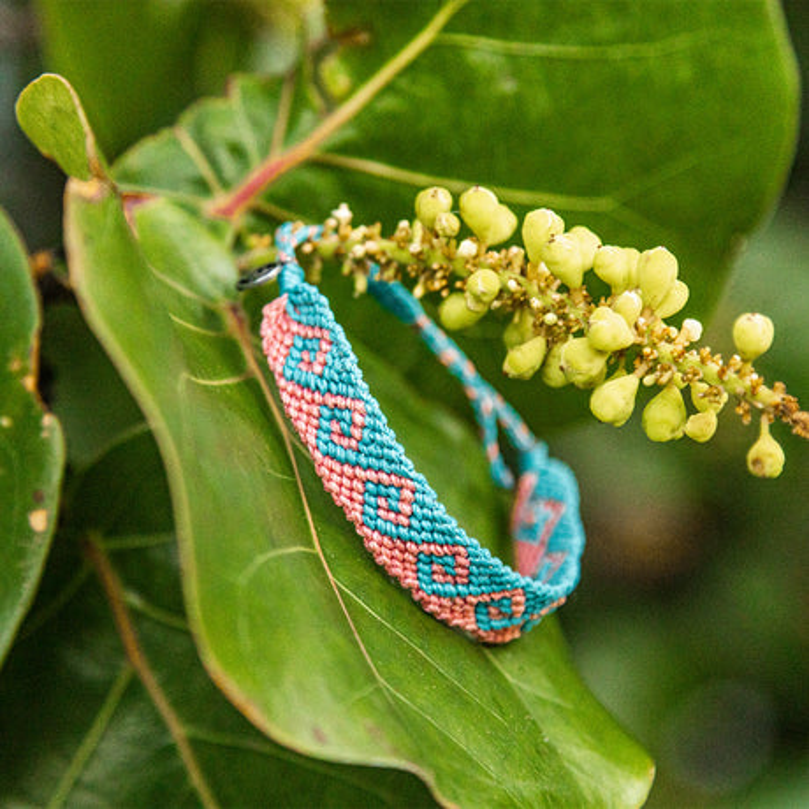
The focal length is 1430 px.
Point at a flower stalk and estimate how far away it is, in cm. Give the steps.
Location: (568, 310)
Edge pixels: (340, 208), (808, 419)
Span in the image = √((808 - 340)² + (419 - 208)²) = 513 px
Real span ≈ 7.5 cm
Distance = focal length × real span / span in the image = 1430 × 7.5 / 513 = 20.9 cm
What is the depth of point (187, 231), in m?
0.236
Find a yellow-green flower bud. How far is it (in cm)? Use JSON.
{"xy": [656, 275], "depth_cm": 20.3}
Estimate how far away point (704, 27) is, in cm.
26.5
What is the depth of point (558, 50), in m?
0.262
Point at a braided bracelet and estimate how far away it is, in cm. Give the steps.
Location: (394, 477)
Edge pixels: (257, 273), (546, 614)
Span in the image = √((546 - 257)² + (614 - 273)²) = 447 px
Real span ≈ 6.7 cm
Distance = focal length × real span / span in the image = 1430 × 6.7 / 447 = 21.4 cm
